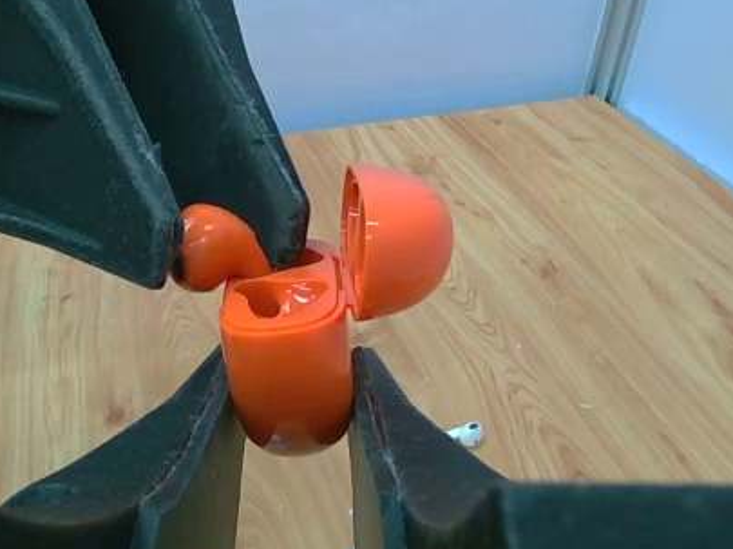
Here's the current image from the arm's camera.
How far apart, point to point, are the upright orange-red charging case seen at (x=286, y=357) and the spot at (x=158, y=37)? Reply in plain English. Straight-line distance, the upright orange-red charging case seen at (x=286, y=357) to the spot at (x=158, y=37): 3.3 inches.
Length of the straight line joining the spot at (x=71, y=453) and the spot at (x=361, y=308)? Reply in plain English. The distance separating the spot at (x=71, y=453) and the spot at (x=361, y=308) is roughly 14.5 inches.
Work out which of the upright orange-red charging case seen at (x=286, y=357) and the spot at (x=71, y=453) is closer to the camera. Reply in plain English. Out of the upright orange-red charging case seen at (x=286, y=357) and the spot at (x=71, y=453), closest to the camera is the upright orange-red charging case seen at (x=286, y=357).
Give me the depth of the spot at (x=158, y=37). Reply in plain English. The distance between the lens and the spot at (x=158, y=37) is 5.9 inches.
Please compute the straight-line distance between the spot at (x=154, y=540) and the spot at (x=176, y=314). Reply in plain English. The distance separating the spot at (x=154, y=540) and the spot at (x=176, y=314) is roughly 18.5 inches.
